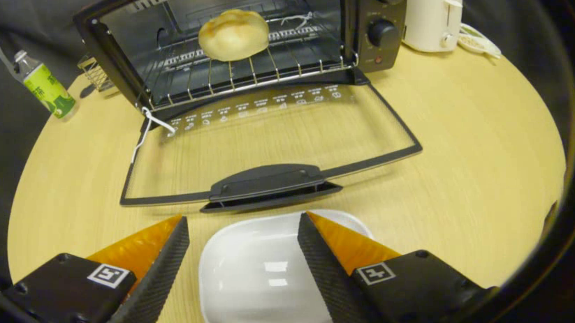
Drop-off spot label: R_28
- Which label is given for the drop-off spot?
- The drop-off spot is labelled R_28.
- Is the black toaster oven at column 379, row 12 or is the surface at column 100, row 104 the farther one from the camera? Format: JSON
- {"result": "surface at column 100, row 104"}
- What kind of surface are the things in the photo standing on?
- They are on a rounded table with a light, wood-coloured top.
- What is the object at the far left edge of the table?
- A bottle with a green label
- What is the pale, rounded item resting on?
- It is resting on the wire rack of the toaster oven.
